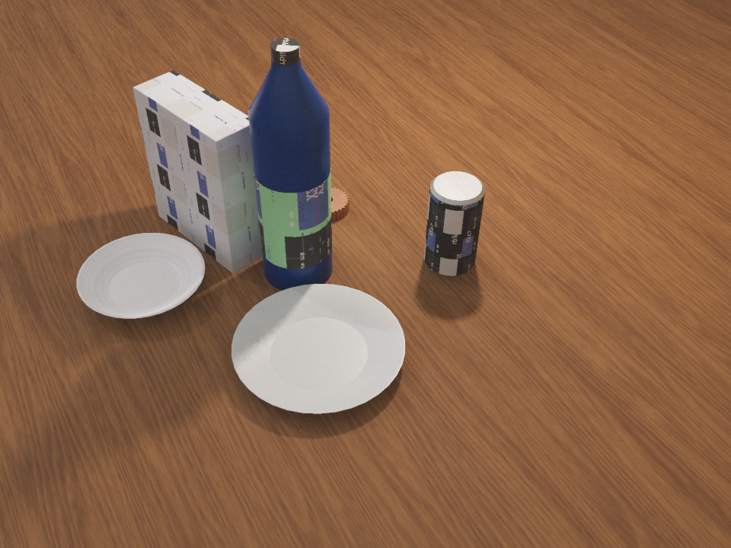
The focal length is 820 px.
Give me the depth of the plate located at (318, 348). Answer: 94.0 cm
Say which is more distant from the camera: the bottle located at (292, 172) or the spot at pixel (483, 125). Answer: The spot at pixel (483, 125)
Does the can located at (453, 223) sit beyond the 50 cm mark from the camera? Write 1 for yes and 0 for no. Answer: 1
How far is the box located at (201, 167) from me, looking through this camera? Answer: 95.5 cm
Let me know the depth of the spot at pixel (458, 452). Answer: 84.3 cm
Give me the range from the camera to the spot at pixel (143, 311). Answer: 97.4 cm
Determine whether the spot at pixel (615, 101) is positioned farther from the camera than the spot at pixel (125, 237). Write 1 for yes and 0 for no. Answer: 1
